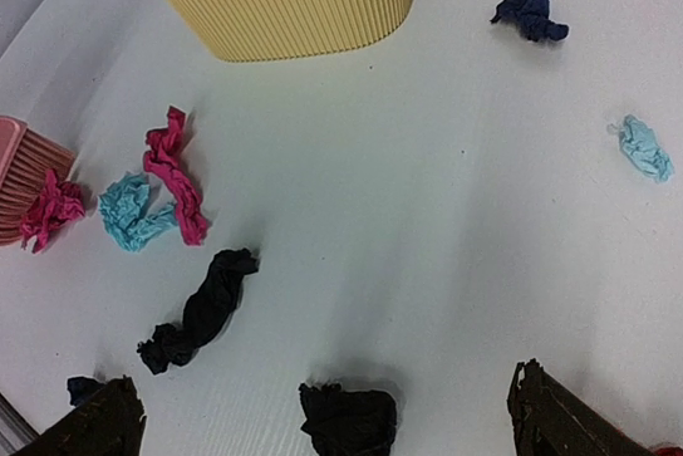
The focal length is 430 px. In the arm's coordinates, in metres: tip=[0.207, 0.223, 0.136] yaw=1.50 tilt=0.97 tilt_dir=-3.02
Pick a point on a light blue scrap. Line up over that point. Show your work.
Light blue scrap: pixel (123, 204)
Spot straight below the gripper: (393, 400)
Offset right in the image ≈ -0.193 m
Offset up in the image ≈ 0.137 m
Image right, in the arm's axes = (cos(yaw), sin(yaw)) = (cos(1.50), sin(1.50)) = (0.071, 0.997)
Image up, in the arm's axes = (-sin(yaw), cos(yaw)) = (-0.997, 0.071)
Move = offset right × image right + offset up × image up = -0.193 × (0.071, 0.997) + 0.137 × (-0.997, 0.071) = (-0.150, -0.183) m
New position = tip + move = (0.207, 0.223) + (-0.150, -0.183) = (0.057, 0.040) m
Distance to move = √((-0.150)² + (-0.183)²) = 0.237 m
Lined up to begin with (within 0.02 m)? 0.237 ≥ 0.02, so no
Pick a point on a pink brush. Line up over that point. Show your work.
Pink brush: pixel (0, 163)
Spot straight below the gripper: (393, 400)
Offset right in the image ≈ -0.313 m
Offset up in the image ≈ 0.166 m
Image right, in the arm's axes = (cos(yaw), sin(yaw)) = (cos(1.50), sin(1.50)) = (0.071, 0.997)
Image up, in the arm's axes = (-sin(yaw), cos(yaw)) = (-0.997, 0.071)
Move = offset right × image right + offset up × image up = -0.313 × (0.071, 0.997) + 0.166 × (-0.997, 0.071) = (-0.188, -0.300) m
New position = tip + move = (0.207, 0.223) + (-0.188, -0.300) = (0.019, -0.077) m
Distance to move = √((-0.188)² + (-0.300)²) = 0.354 m
Lined up to begin with (within 0.02 m)? 0.354 ≥ 0.02, so no
